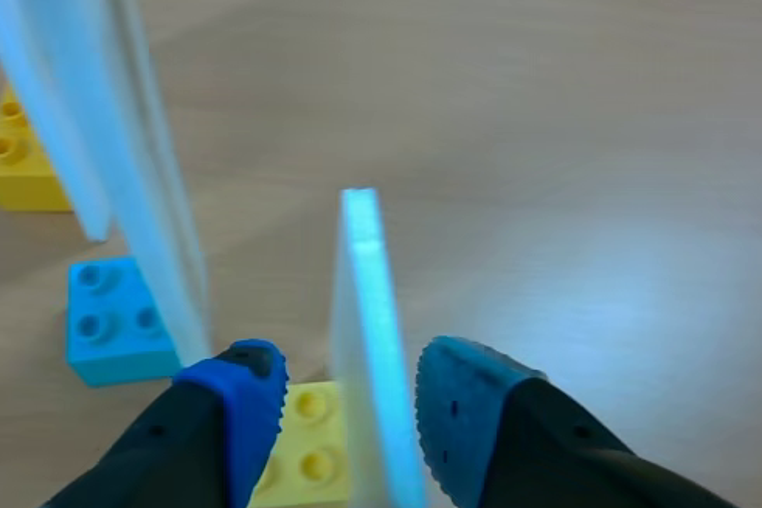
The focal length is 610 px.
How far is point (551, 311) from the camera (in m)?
0.191
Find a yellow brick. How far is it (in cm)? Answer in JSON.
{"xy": [306, 452], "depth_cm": 15.3}
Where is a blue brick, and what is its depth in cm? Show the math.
Pixel: (110, 319)
Edge pixels: (112, 258), (126, 383)
Apparent span = sqrt((126 - 112)^2 + (383 - 258)^2) = 126 px
Physical span: about 3.6 cm
Depth = focal length * physical span / apparent span = 610 * 3.6 / 126 = 17.4 cm
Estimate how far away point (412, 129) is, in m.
0.220
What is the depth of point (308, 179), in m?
0.210
